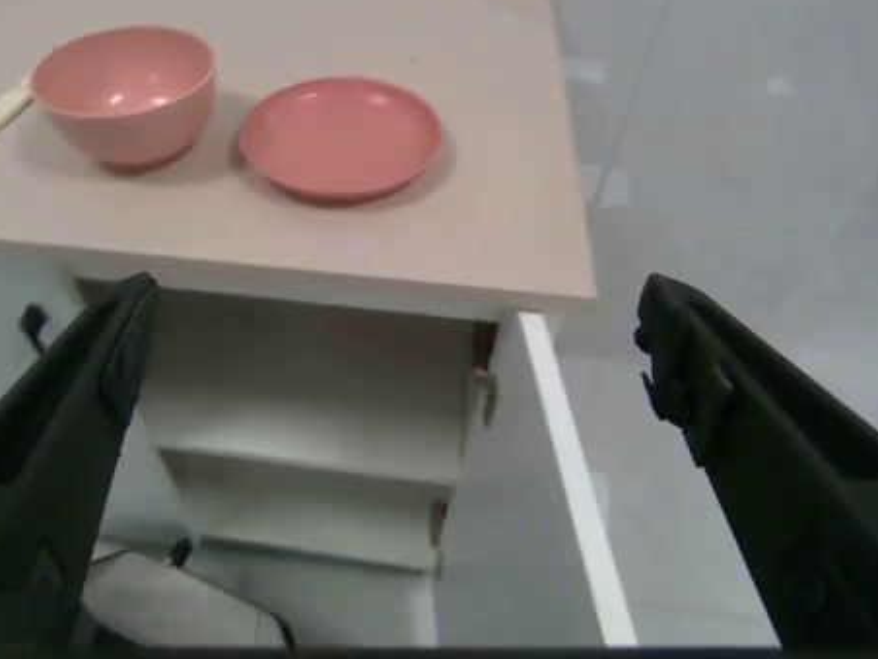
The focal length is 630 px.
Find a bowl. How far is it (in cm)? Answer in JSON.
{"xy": [125, 92], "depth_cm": 55.1}
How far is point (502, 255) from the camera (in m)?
0.433
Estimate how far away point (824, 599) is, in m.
0.073
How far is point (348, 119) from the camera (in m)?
0.535
